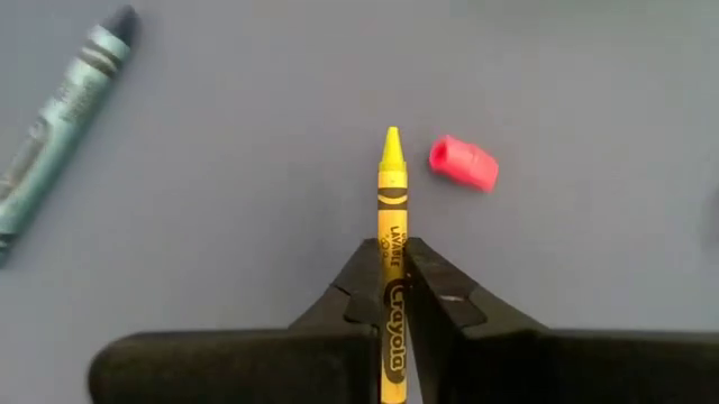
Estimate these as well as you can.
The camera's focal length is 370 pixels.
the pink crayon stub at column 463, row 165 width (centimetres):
1.4
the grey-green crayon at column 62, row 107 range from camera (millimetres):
110
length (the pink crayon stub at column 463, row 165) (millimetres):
25
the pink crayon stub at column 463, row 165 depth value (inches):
4.5
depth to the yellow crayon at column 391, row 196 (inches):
4.1
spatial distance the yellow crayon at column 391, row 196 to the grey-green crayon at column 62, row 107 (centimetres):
10.4
